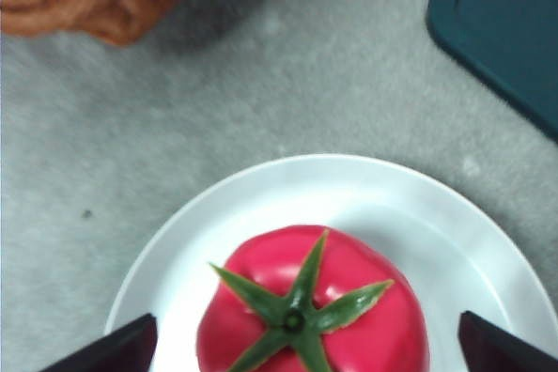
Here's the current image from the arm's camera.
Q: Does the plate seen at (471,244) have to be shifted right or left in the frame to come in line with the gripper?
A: left
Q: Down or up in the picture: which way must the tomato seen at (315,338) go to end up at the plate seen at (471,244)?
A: up
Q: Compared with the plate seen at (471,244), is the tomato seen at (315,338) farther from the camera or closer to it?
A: closer
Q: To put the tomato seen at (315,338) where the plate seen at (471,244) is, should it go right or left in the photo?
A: right
